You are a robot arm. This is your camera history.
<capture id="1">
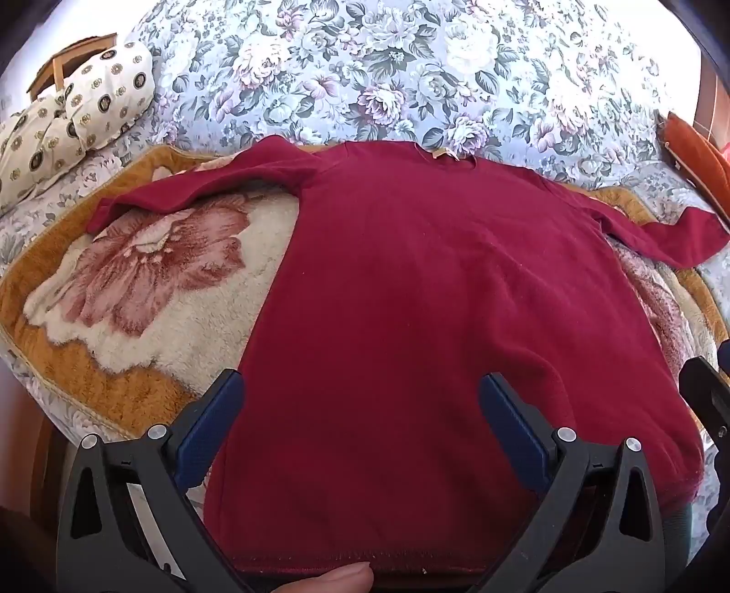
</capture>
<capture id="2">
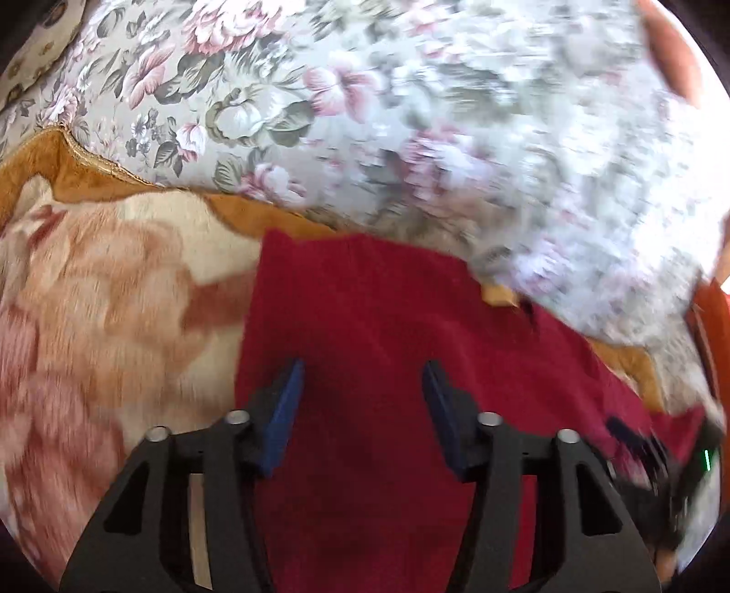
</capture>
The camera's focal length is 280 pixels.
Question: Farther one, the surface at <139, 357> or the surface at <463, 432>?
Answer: The surface at <139, 357> is the farther one.

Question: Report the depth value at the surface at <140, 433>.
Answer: It's roughly 8.8cm from the lens.

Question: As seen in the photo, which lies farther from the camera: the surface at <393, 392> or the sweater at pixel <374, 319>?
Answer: the sweater at pixel <374, 319>

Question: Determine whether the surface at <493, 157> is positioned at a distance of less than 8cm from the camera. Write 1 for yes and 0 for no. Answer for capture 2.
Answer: 0

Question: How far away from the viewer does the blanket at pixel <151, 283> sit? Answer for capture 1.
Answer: About 20.0cm.

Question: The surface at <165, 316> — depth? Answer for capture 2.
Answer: That's 13.0cm.

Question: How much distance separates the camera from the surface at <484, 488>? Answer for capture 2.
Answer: About 5.1cm.

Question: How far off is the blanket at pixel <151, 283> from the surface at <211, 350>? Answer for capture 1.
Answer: approx 10.7cm

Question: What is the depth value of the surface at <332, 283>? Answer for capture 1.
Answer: It's roughly 19.4cm from the lens.

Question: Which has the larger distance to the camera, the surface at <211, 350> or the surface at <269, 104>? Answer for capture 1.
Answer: I think the surface at <269, 104>.

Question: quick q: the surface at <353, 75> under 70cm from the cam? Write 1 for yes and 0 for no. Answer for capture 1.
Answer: 1

